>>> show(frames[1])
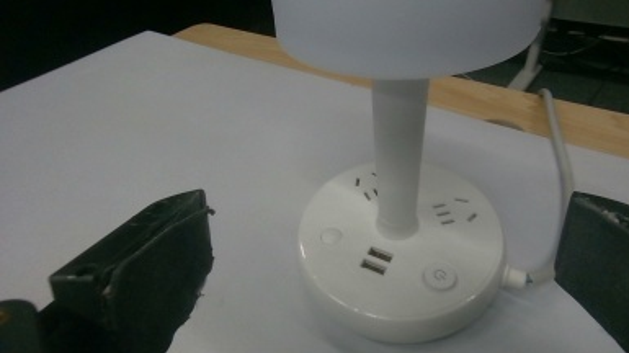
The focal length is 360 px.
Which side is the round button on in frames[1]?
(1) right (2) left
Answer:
(1) right
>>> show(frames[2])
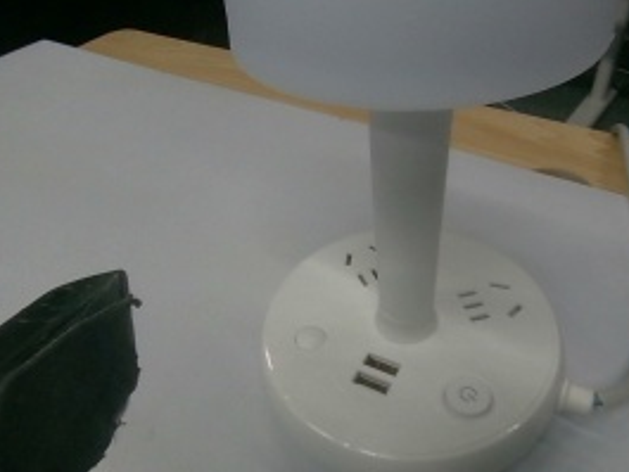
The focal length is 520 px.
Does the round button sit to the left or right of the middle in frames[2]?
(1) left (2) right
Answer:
(2) right
